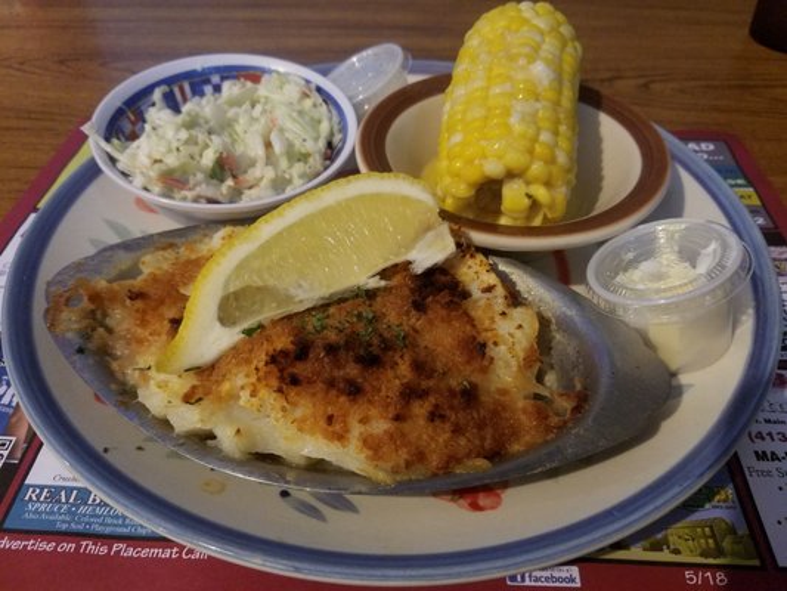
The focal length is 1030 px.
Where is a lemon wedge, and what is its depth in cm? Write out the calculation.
Location: (307, 259)
Edges: (157, 365), (431, 194)
Size in pixels = √((431 − 157)² + (365 − 194)²) = 323 px
Actual size ≈ 10.1 cm
Depth = focal length × actual size ÷ size in pixels = 1030 × 10.1 ÷ 323 = 32.2 cm
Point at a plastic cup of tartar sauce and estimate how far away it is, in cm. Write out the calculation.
Location: (674, 287)
Edges: (600, 248), (734, 318)
Size in pixels = √((734 − 600)² + (318 − 248)²) = 151 px
Actual size ≈ 4.9 cm
Depth = focal length × actual size ÷ size in pixels = 1030 × 4.9 ÷ 151 = 33.4 cm
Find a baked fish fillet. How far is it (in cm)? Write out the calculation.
Location: (340, 370)
Edges: (52, 330), (583, 396)
Size in pixels = √((583 − 52)² + (396 − 330)²) = 535 px
Actual size ≈ 16.0 cm
Depth = focal length × actual size ÷ size in pixels = 1030 × 16.0 ÷ 535 = 30.8 cm
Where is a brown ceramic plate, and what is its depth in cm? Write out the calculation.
Location: (598, 183)
Edges: (359, 133), (666, 186)
Size in pixels = √((666 − 359)² + (186 − 133)²) = 312 px
Actual size ≈ 12.0 cm
Depth = focal length × actual size ÷ size in pixels = 1030 × 12.0 ÷ 312 = 39.6 cm
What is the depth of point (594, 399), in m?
0.305
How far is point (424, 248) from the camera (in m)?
0.333
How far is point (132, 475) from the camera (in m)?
0.299
